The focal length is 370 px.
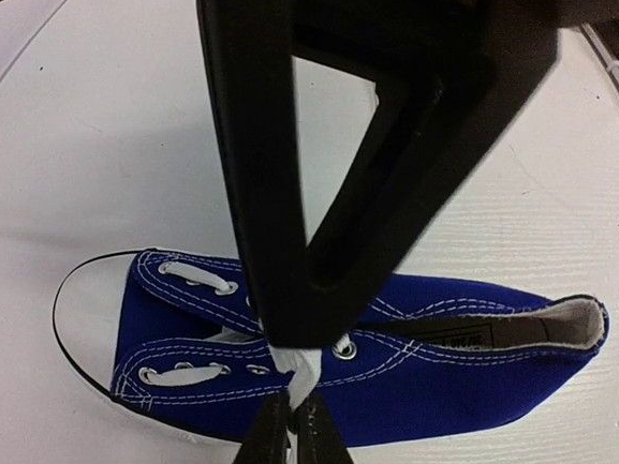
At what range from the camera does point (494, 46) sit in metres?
0.047

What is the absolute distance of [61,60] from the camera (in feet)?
1.047

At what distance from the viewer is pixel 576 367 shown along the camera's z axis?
108 mm

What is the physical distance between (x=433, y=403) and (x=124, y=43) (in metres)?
0.404

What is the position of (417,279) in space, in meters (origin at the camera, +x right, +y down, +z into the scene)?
(0.041, 0.018, 0.133)

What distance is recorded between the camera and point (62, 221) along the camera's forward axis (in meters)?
0.221

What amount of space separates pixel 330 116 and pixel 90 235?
0.600ft

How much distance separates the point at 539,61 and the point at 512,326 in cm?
10.9

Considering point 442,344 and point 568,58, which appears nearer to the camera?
point 442,344

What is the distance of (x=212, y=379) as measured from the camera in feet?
0.453

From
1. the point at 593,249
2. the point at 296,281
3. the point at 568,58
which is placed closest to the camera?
the point at 296,281

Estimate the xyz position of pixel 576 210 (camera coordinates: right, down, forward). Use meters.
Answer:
(0.177, -0.013, 0.198)

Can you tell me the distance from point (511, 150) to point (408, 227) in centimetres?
20.9

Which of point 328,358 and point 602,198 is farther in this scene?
point 602,198

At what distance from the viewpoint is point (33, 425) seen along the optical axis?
0.522 ft

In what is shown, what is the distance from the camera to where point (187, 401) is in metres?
0.139

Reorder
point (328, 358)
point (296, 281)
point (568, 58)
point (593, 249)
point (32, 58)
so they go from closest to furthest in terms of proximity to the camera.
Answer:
point (296, 281) → point (328, 358) → point (593, 249) → point (568, 58) → point (32, 58)

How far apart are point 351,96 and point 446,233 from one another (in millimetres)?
119

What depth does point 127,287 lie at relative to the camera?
0.493 ft

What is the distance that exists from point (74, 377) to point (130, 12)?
397 millimetres

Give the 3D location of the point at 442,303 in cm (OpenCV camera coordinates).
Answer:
(4.7, 2.6, 12.3)

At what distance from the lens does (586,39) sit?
0.280 metres

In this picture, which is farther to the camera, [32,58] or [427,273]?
[32,58]
